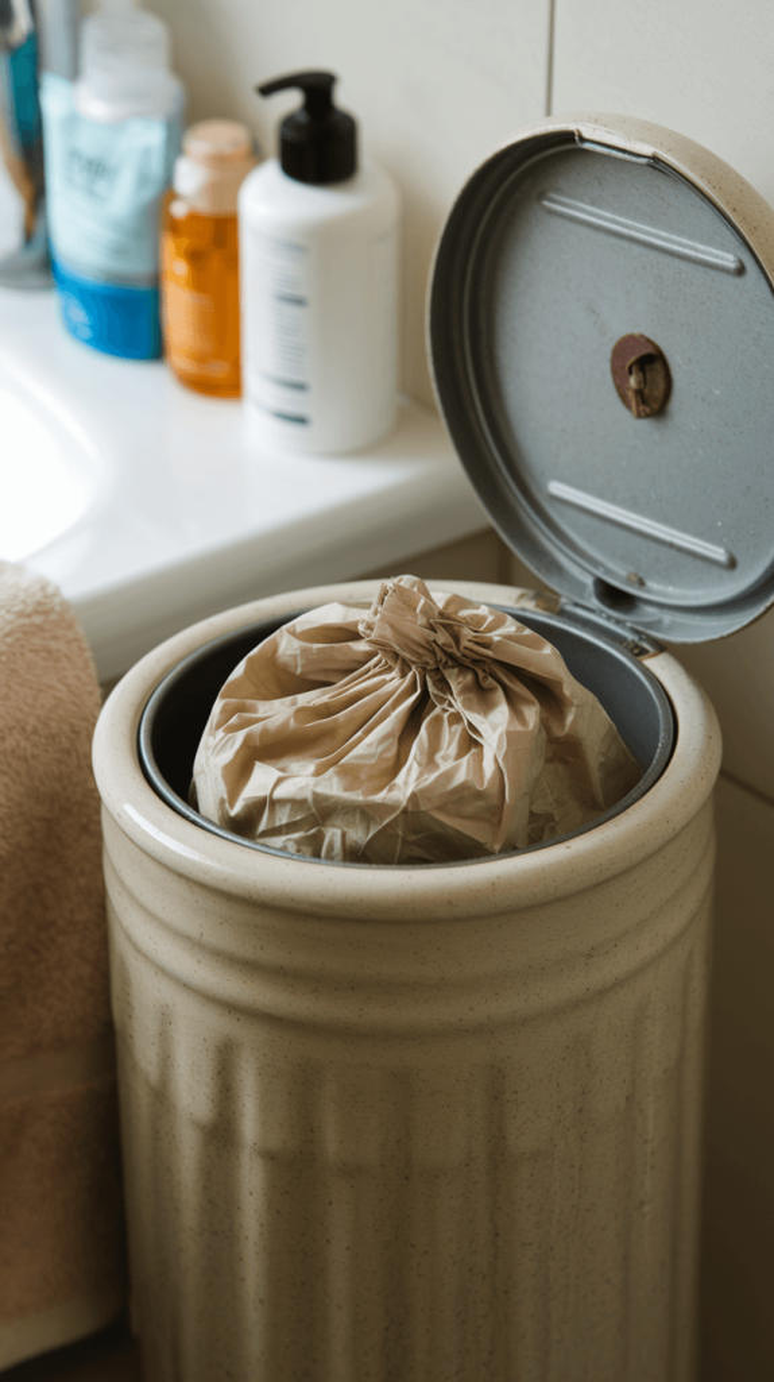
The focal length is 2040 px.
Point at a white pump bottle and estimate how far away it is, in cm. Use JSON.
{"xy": [318, 282], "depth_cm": 93.2}
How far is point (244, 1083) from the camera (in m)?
0.705
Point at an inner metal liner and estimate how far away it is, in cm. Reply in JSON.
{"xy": [573, 643], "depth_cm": 80.1}
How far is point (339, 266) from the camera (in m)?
0.930
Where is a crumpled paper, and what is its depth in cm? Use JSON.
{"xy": [407, 734], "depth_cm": 72.8}
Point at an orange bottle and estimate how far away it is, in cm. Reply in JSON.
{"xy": [202, 259], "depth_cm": 101.0}
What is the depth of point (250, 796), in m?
0.710
